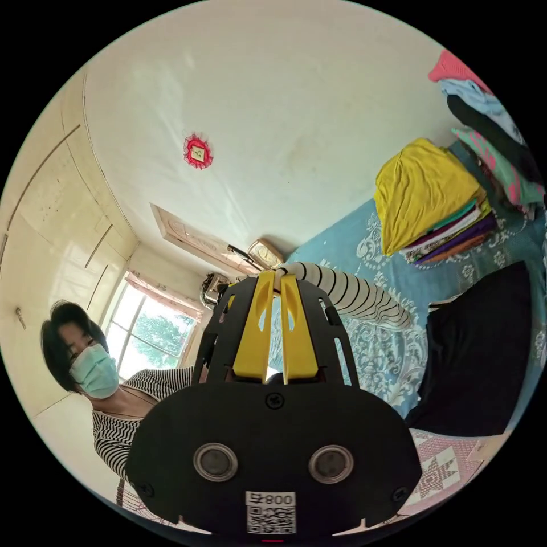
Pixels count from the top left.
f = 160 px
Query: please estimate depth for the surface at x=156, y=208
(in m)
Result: 1.966 meters
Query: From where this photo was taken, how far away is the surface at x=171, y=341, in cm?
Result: 353.6 centimeters
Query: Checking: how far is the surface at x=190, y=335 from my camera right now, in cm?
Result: 368.6 centimeters
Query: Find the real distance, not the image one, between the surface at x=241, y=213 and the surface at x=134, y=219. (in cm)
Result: 262.2 centimeters
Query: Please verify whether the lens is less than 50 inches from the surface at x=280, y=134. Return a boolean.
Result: True
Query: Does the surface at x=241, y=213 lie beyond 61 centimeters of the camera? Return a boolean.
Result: True
